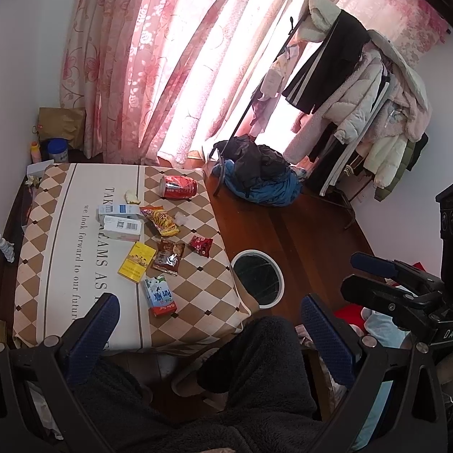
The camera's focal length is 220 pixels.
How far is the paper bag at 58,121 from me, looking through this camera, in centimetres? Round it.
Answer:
About 83 centimetres.
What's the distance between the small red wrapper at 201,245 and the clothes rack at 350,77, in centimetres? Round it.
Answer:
About 154 centimetres.
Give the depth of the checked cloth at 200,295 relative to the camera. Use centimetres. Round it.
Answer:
About 45 centimetres.
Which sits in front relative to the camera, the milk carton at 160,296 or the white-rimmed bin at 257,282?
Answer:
The milk carton.
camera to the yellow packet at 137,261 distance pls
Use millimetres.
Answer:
About 438 millimetres.
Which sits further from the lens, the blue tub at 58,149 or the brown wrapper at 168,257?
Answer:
The blue tub.
